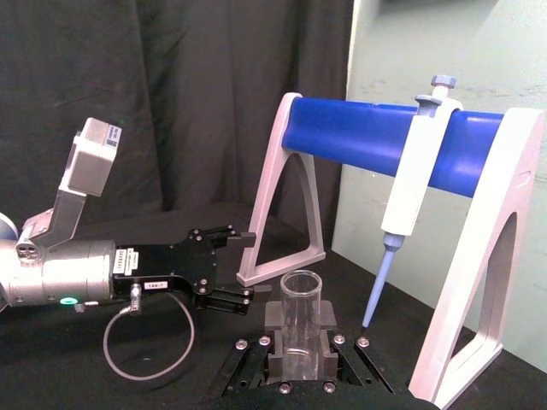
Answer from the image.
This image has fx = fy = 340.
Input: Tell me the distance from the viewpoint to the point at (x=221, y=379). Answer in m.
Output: About 0.12 meters.
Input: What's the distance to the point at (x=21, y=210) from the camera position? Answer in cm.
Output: About 64 centimeters.
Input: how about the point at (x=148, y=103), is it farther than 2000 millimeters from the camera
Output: No.
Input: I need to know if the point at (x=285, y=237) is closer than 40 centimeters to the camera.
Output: No.
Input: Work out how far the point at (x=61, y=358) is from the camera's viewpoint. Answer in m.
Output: About 0.37 meters.
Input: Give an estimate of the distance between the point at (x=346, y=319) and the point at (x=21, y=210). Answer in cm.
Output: About 63 centimeters.
